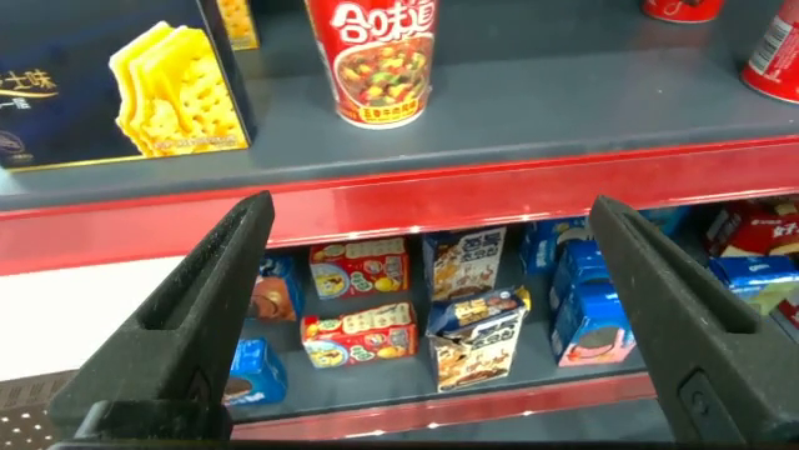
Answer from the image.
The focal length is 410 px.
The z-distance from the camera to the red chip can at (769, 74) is 291 mm.
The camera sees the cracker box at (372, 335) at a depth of 541 mm.
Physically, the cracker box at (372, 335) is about 149 mm in length.
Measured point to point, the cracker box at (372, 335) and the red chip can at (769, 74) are 466 mm apart.
